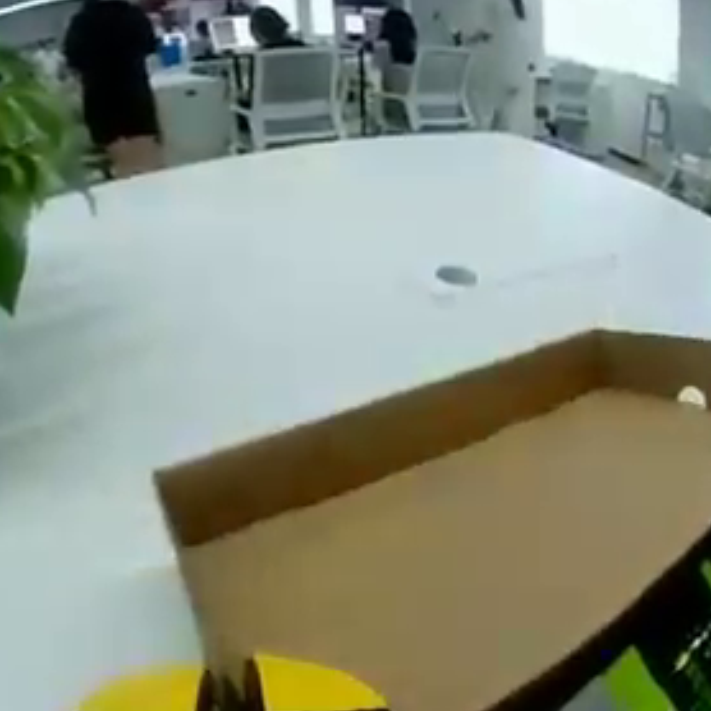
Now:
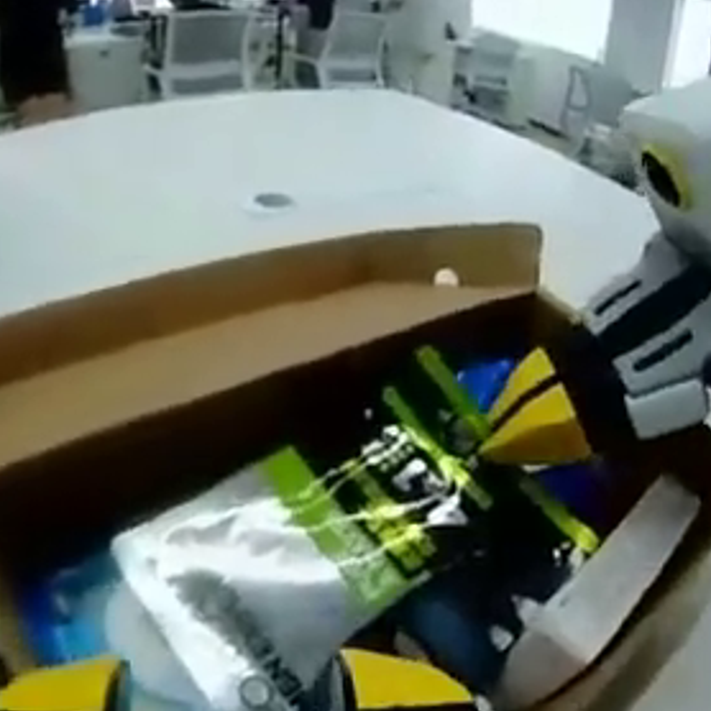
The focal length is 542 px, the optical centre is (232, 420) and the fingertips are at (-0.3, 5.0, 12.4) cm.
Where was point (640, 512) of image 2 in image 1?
out of view
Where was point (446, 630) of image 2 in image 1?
out of view
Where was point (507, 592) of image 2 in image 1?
out of view
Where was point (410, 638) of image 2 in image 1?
out of view
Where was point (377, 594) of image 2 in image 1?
out of view
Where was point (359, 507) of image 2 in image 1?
[691, 703]
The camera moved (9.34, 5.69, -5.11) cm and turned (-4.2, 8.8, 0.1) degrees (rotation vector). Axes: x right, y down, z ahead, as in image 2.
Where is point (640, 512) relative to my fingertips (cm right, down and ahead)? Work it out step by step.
In image 1: out of view, so can't triangulate
Estimated depth ≈ 17.6 cm
Right of the camera ≈ 17.0 cm
Down from the camera ≈ 3.8 cm
Offset = (right, down, depth) - fingertips = (17.0, 3.8, 17.6) - (-0.3, 5.0, 12.4) = (17.3, -1.2, 5.2) cm
Would the fingertips close on that exact spot? no
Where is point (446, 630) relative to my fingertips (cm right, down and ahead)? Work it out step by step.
In image 1: out of view, so can't triangulate
Estimated depth ≈ 16.8 cm
Right of the camera ≈ 7.4 cm
Down from the camera ≈ 7.3 cm
Offset = (right, down, depth) - fingertips = (7.4, 7.3, 16.8) - (-0.3, 5.0, 12.4) = (7.7, 2.3, 4.4) cm
Would the fingertips close on that exact spot? no
